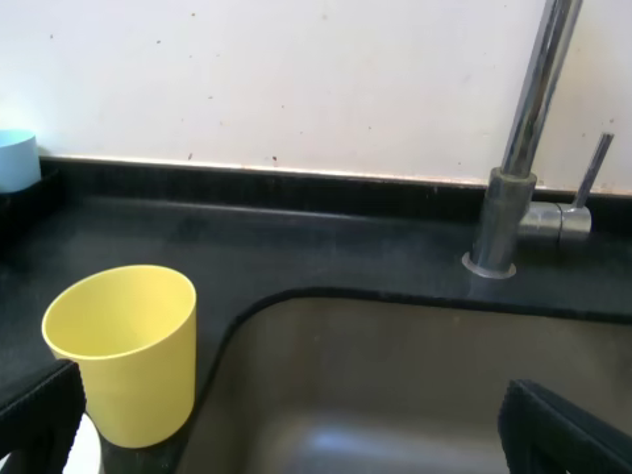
- If the gripper wants to steer clear of the faucet, which way should it move laterally?
- Left
- In the camera view, which way is the faucet from the yellow cup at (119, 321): left or right?
- Right
